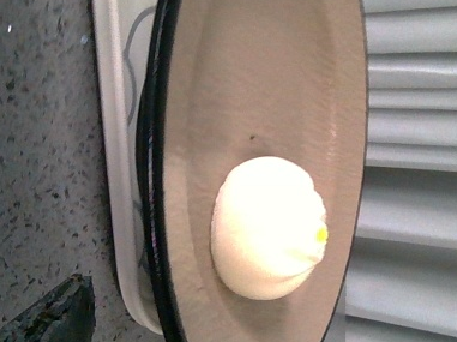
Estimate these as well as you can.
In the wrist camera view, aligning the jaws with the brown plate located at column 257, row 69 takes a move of 1 millimetre to the left and 5 millimetres up.
